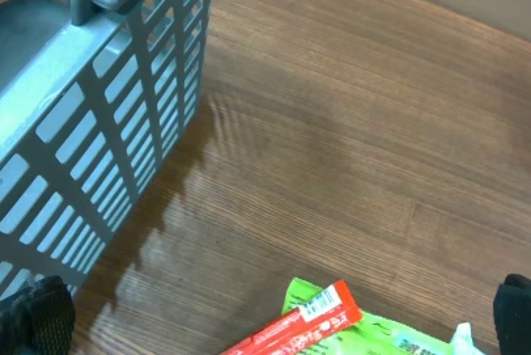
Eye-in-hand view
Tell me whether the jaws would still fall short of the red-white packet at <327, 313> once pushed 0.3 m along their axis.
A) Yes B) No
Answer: B
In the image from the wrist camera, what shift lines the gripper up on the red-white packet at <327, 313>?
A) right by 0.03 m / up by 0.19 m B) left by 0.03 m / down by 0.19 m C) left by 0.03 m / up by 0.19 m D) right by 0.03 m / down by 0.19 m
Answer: D
